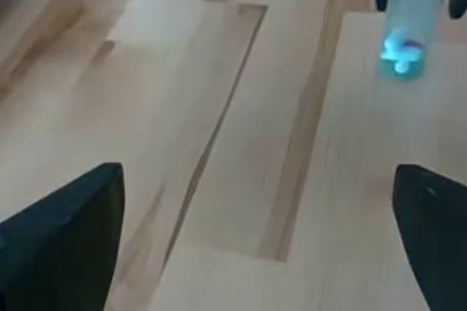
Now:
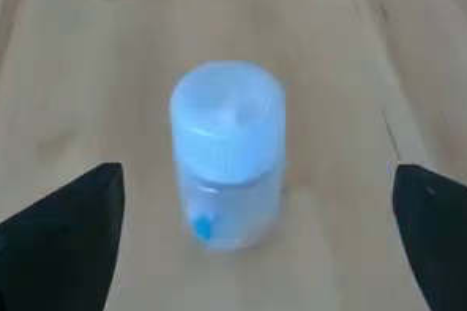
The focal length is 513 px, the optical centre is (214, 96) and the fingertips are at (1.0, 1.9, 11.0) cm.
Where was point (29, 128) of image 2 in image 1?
[355, 165]
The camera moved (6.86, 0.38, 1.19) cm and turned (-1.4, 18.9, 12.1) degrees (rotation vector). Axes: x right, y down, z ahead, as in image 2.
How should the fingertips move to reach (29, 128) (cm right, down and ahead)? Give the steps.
In image 1: (355, 165)
Lens distortion: small
Without the rotation = (355, 165) rotated by (1.4, -18.9, -12.1) degrees = (193, 138)
Parallax in x = 193 - 29 = 164 px
Pixels from centre = 193 - 214 = -21 px
Depth = (focal length * move right - pixels from centre * move ahead) / parallax = (513 * 6.86 - (-21) * 1.19) / 164 = (3519.18 - (-24.99)) / 164 = 3544.17 / 164 = 21.6 cm
Right of the camera = (x - centre x) * depth / focal length = (29 - 214) * 21.6 / 513 = -7.8 cm
Down from the camera = (y - centre y) * depth / focal length = (128 - 96) * 21.6 / 513 = 1.3 cm
From the fingertips = (right, down, depth) - fingertips = (-7.8, 1.3, 21.6) - (1.0, 1.9, 11.0) = (-8.8, -0.6, 10.6) cm
Between the fingers? no
